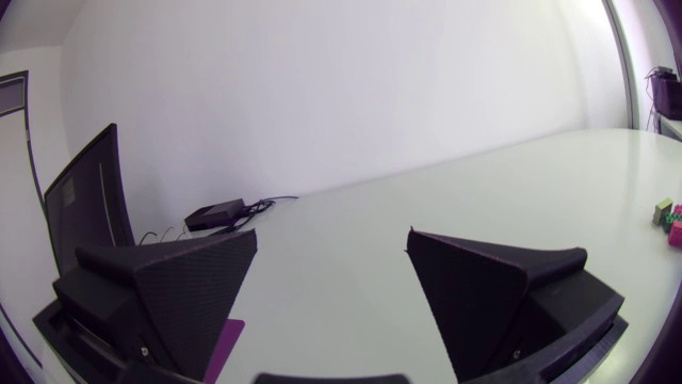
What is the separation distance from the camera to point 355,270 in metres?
0.373

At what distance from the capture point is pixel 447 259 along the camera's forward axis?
76mm

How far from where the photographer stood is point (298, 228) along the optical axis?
598 mm

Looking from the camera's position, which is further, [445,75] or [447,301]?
[445,75]

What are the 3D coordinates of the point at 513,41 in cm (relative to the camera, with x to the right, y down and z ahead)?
(63.5, -45.7, 56.2)

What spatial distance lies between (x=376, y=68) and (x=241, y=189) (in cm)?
64.6

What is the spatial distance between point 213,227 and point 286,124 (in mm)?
444

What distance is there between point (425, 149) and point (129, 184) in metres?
1.445

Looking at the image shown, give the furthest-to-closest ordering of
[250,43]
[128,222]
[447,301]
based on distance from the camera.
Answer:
[250,43], [128,222], [447,301]

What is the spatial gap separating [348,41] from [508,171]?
1.959 feet

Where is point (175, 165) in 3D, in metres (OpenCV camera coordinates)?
(-0.671, -0.033, 0.901)

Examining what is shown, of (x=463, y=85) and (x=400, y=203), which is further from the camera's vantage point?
(x=463, y=85)

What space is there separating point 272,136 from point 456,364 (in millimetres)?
808

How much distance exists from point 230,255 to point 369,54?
28.74 inches

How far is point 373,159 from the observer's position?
775mm

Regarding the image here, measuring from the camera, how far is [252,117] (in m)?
0.795

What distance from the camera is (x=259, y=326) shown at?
29.3 centimetres

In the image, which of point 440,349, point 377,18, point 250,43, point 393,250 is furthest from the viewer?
point 250,43

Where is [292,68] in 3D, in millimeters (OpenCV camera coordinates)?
(-119, -337, 725)

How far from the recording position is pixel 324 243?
1.611 feet

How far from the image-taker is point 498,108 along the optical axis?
647mm

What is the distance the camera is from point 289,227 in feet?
2.043

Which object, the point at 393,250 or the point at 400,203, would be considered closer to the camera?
the point at 393,250
